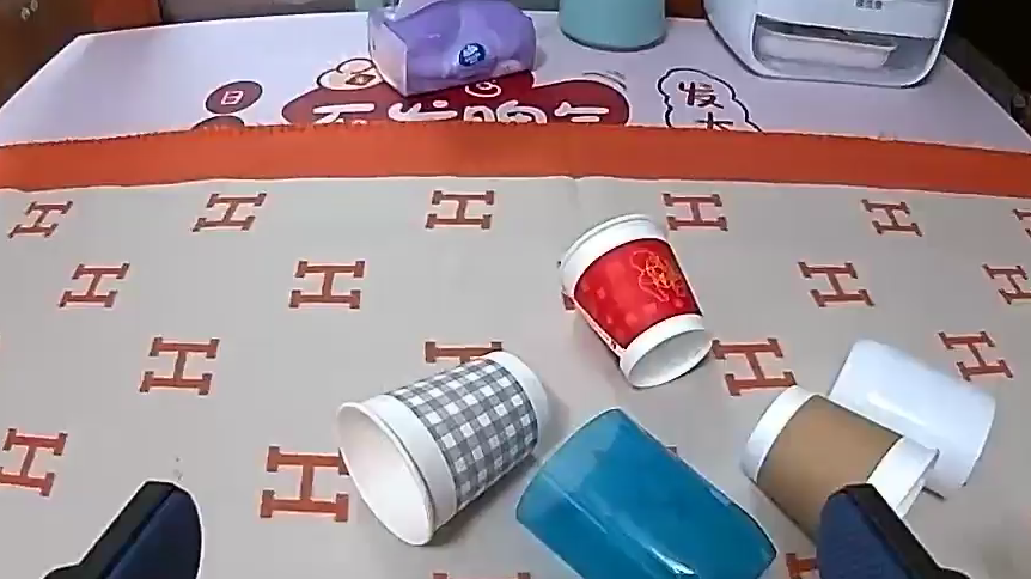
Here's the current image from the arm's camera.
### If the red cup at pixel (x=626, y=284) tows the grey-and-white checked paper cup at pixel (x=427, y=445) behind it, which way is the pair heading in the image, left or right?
right

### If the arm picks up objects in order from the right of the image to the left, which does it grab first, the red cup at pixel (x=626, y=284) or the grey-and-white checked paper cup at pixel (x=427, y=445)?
the red cup

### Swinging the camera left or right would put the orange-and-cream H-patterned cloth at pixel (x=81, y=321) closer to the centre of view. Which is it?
left

